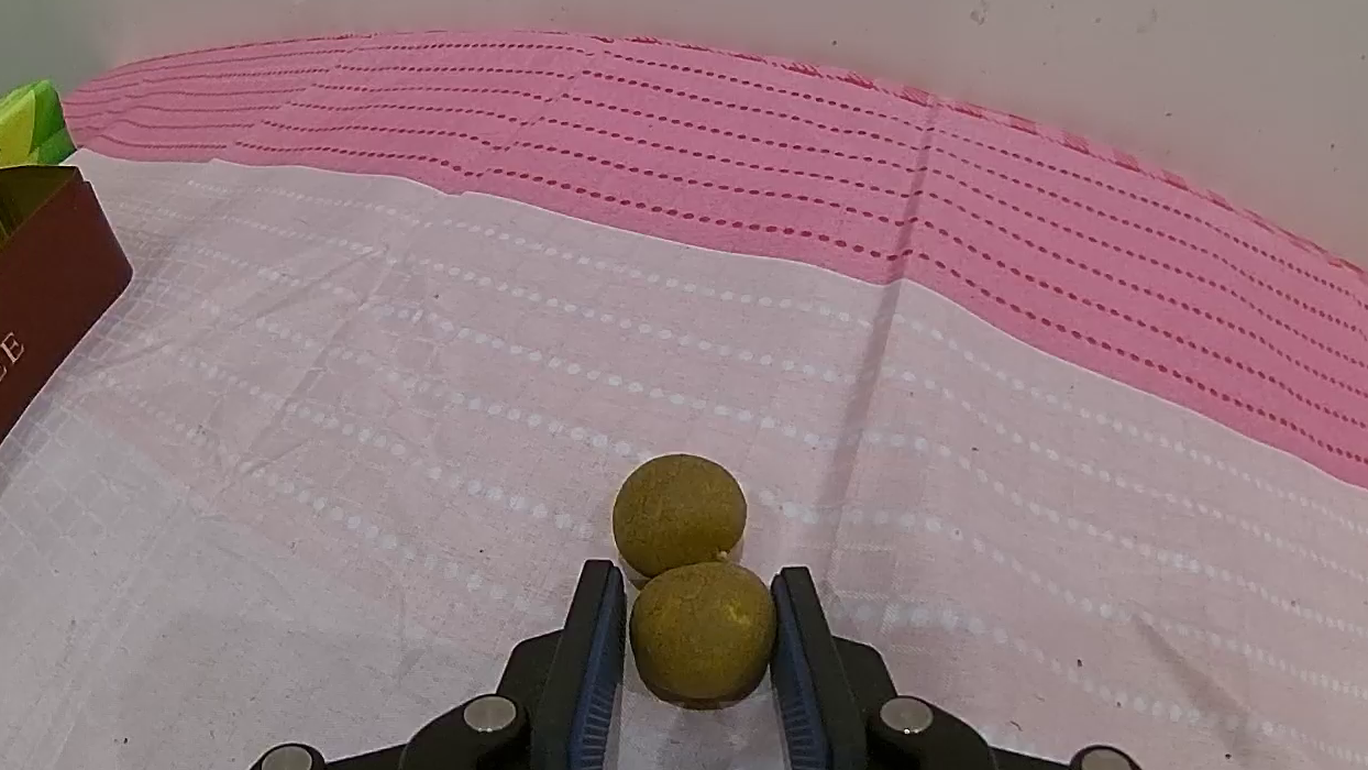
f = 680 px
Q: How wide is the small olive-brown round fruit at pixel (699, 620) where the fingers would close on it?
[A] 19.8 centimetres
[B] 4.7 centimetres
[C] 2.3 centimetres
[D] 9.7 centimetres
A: C
